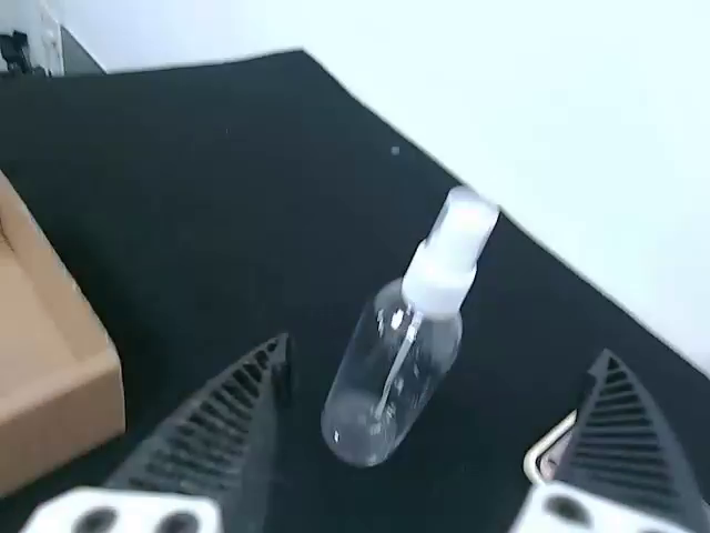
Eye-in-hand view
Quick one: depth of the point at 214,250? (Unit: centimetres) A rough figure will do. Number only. 30
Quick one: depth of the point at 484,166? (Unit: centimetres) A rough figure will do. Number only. 47
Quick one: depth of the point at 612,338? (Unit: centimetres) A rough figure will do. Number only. 34
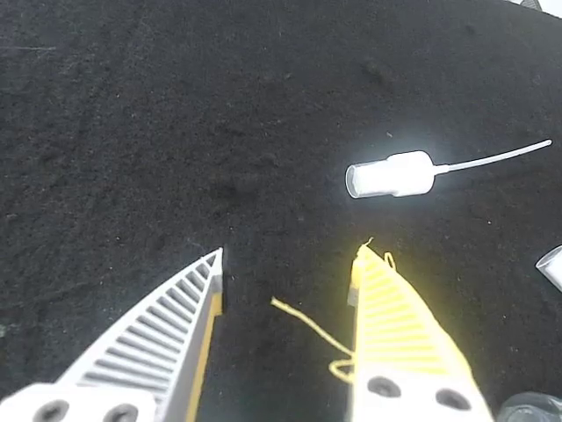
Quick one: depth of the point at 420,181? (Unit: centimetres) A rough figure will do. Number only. 22
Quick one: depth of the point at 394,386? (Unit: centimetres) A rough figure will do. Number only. 8
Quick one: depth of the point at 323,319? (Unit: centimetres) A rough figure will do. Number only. 18
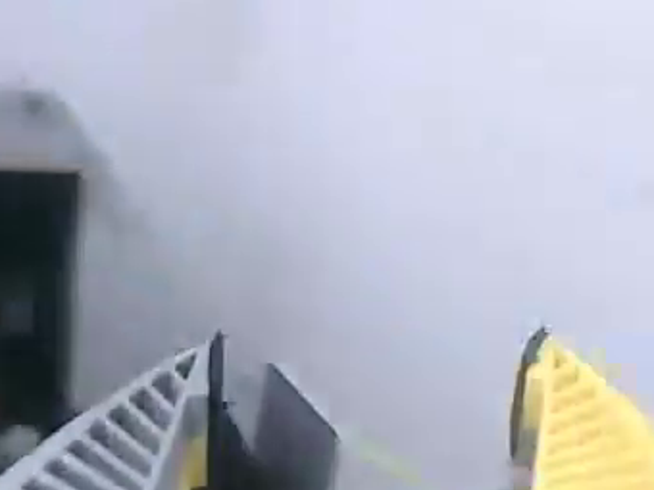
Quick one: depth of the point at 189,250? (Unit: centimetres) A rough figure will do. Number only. 182
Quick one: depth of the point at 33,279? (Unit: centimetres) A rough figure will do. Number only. 177
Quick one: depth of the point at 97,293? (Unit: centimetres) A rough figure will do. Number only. 183
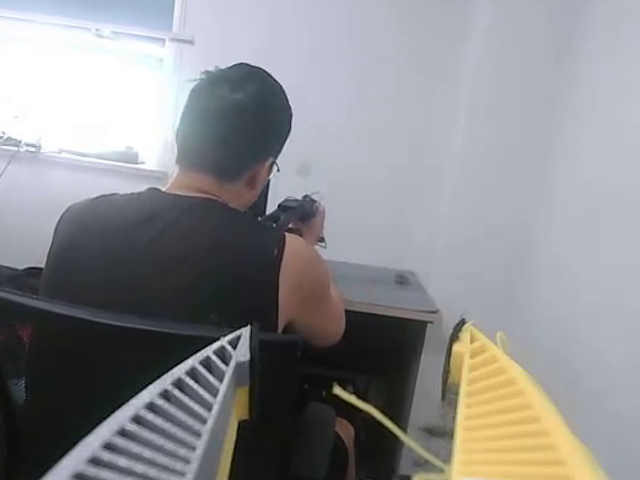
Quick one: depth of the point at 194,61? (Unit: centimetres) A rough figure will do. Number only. 187
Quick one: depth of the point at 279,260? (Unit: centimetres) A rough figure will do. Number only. 85
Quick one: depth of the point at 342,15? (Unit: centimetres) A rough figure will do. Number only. 182
